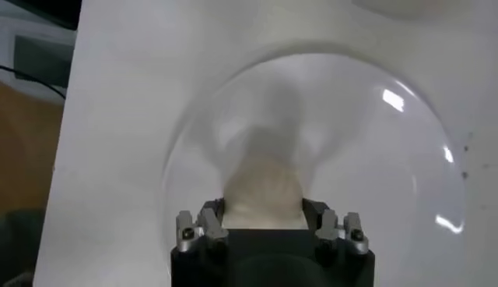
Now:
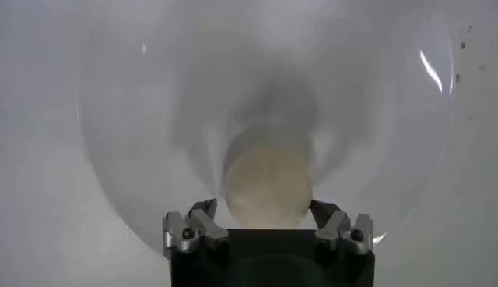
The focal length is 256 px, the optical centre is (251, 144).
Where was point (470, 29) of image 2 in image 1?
[471, 135]
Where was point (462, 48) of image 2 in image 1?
[467, 150]
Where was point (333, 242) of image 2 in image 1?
on the gripper
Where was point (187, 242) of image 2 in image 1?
on the gripper
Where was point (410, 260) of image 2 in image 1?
out of view
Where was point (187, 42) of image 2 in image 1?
[242, 156]
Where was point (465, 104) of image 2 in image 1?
[477, 197]
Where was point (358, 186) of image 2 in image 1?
[386, 271]
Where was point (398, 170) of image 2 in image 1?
[422, 256]
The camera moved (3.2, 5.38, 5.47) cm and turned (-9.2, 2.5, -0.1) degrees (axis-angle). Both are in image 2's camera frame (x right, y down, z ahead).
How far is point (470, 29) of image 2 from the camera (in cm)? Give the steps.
Same point in image 1: (471, 135)
Lens distortion: small
With the camera's turn undone = (471, 135) rotated by (9.2, -2.5, 0.1) degrees = (456, 95)
Shift in y = 95 - 29 = 66 px
Pixels from centre = 95 - 144 = -49 px
Depth = (focal length * move down - pixels from centre * move ahead) / shift = (256 * 5.38 - (-49) * 5.47) / 66 = (1377.28 - (-268.03)) / 66 = 1645.31 / 66 = 24.9 cm
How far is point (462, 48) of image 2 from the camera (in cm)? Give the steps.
Same point in image 1: (467, 150)
Lens distortion: small
With the camera's turn undone = (467, 150) rotated by (9.2, -2.5, 0.1) degrees = (450, 110)
Shift in y = 110 - 48 = 62 px
Pixels from centre = 110 - 144 = -34 px
Depth = (focal length * move down - pixels from centre * move ahead) / shift = (256 * 5.38 - (-34) * 5.47) / 62 = (1377.28 - (-185.98)) / 62 = 1563.26 / 62 = 25.2 cm
